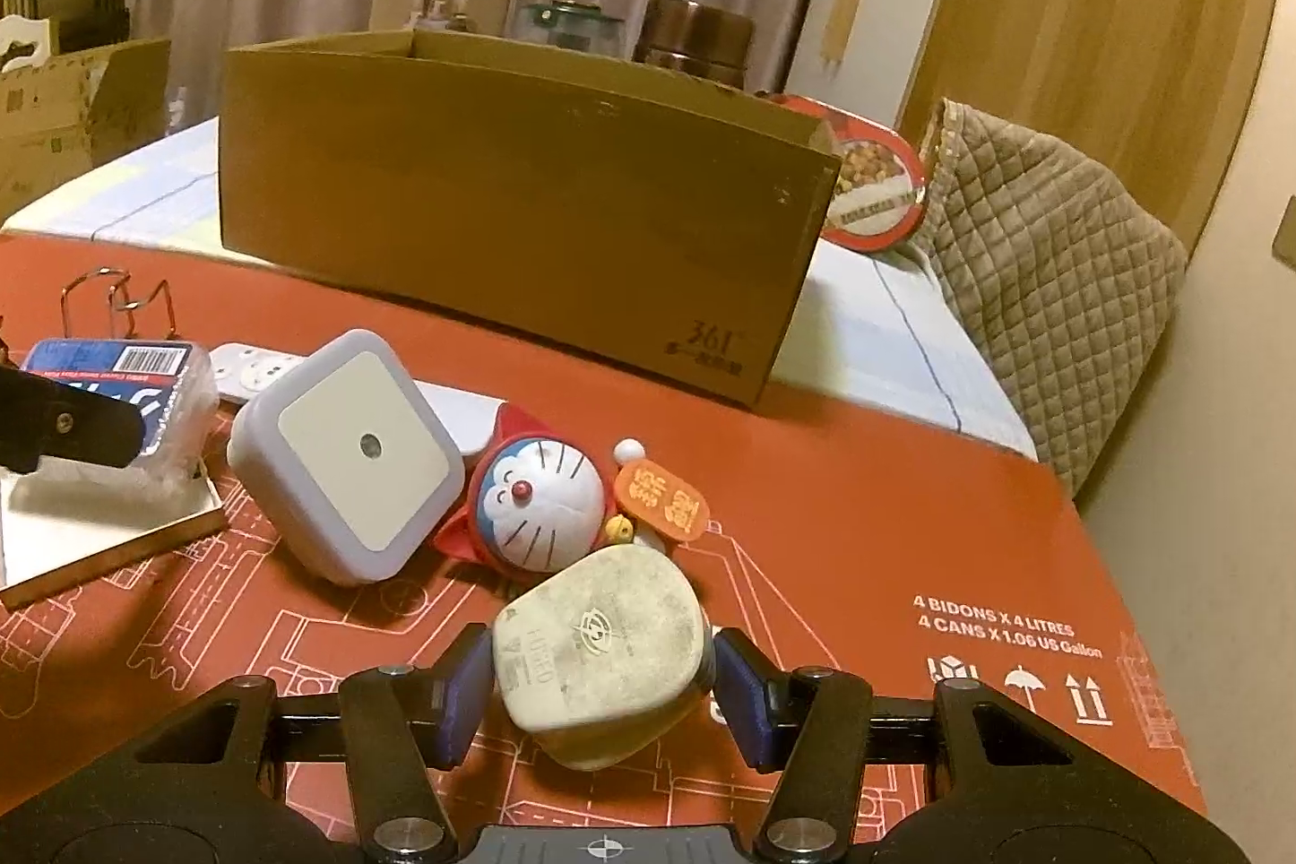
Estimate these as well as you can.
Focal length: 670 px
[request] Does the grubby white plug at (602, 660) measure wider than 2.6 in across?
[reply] no
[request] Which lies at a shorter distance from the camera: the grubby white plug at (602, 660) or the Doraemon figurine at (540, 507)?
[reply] The grubby white plug is closer.
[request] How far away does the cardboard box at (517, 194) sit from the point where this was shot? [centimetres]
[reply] The camera is 28.5 cm from the cardboard box at (517, 194).
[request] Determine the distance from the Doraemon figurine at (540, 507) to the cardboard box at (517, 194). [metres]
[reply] 0.173 m or so.
